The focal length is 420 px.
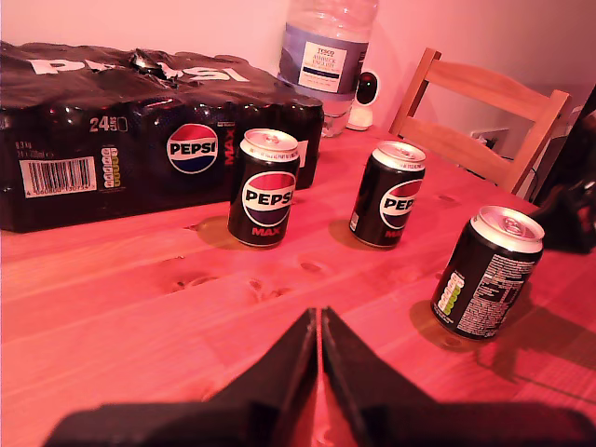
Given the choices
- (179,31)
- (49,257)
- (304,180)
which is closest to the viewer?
(49,257)

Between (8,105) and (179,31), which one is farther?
(179,31)

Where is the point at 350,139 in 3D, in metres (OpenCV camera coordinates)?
(0.092, -0.178, 0.839)

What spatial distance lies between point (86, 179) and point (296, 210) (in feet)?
0.802

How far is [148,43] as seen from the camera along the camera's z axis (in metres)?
0.641

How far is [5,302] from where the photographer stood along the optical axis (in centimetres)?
33.1

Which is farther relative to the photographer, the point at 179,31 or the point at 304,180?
the point at 179,31

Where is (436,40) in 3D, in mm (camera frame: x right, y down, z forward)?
(339, -483, 1087)

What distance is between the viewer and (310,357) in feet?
0.364

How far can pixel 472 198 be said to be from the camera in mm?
696

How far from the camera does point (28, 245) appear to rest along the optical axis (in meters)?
0.392

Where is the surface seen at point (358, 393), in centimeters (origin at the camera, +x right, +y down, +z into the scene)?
(1.1, 3.2, 8.2)

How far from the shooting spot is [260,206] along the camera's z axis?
42.5 centimetres

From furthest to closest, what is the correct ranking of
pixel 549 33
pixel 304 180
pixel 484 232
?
1. pixel 549 33
2. pixel 304 180
3. pixel 484 232

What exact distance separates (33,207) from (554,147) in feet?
4.973

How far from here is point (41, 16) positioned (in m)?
0.544

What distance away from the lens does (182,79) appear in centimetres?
52.9

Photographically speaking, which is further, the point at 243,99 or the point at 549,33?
the point at 549,33

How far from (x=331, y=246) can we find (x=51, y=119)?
303 mm

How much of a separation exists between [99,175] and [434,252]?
38.8 centimetres

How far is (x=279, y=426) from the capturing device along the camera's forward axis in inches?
2.97

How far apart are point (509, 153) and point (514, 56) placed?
44.3 cm

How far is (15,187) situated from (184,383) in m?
0.240
